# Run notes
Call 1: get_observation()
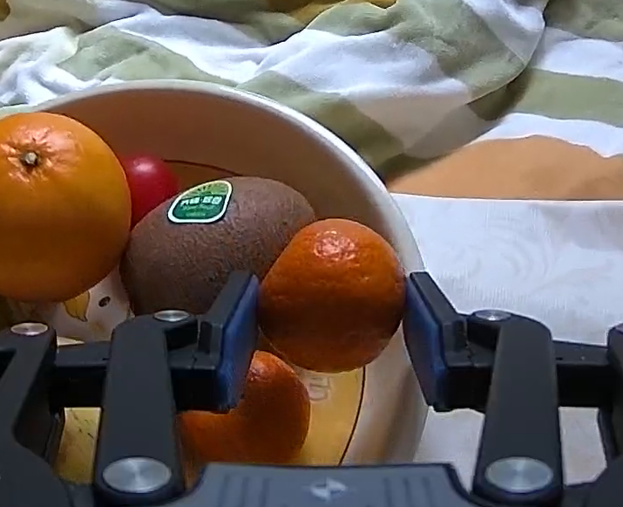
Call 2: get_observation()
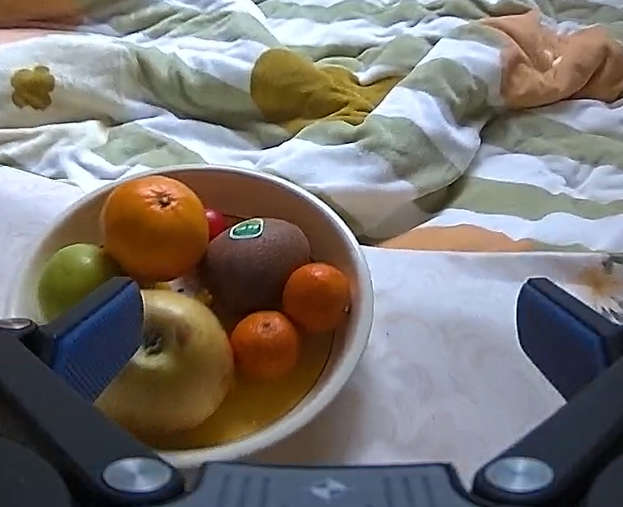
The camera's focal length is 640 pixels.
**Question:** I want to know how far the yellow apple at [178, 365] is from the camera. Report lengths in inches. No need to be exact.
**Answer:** 11 inches.

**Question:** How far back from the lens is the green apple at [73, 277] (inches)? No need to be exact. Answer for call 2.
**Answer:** 12 inches.

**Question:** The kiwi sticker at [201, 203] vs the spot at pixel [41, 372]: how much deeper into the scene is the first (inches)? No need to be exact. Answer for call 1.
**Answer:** 4 inches.

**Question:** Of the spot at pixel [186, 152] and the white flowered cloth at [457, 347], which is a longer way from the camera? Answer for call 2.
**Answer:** The spot at pixel [186, 152].

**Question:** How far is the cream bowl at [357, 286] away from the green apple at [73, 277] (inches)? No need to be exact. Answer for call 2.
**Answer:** 6 inches.

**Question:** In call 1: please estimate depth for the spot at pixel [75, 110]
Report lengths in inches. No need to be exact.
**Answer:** 9 inches.

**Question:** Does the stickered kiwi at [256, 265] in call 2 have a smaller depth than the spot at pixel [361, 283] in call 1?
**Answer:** No.

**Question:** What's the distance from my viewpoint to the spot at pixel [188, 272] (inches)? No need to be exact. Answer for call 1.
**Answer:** 7 inches.

